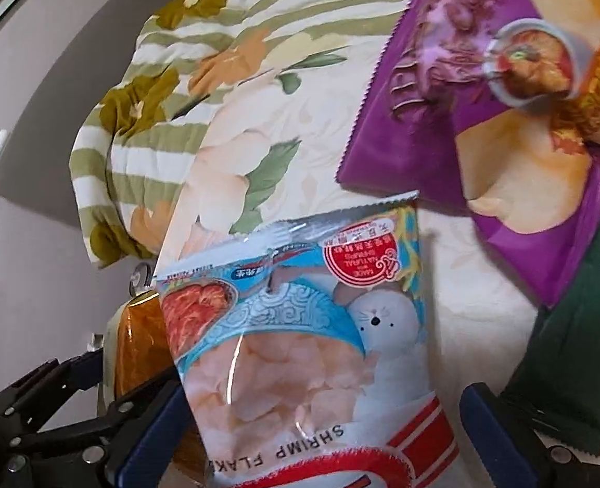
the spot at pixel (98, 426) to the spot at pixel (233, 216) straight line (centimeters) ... 14.6
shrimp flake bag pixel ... (308, 356)
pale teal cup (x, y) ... Not visible
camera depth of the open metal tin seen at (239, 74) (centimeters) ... Open metal tin not found
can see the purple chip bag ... Yes
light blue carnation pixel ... No light blue carnation visible
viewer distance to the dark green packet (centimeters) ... 7.8
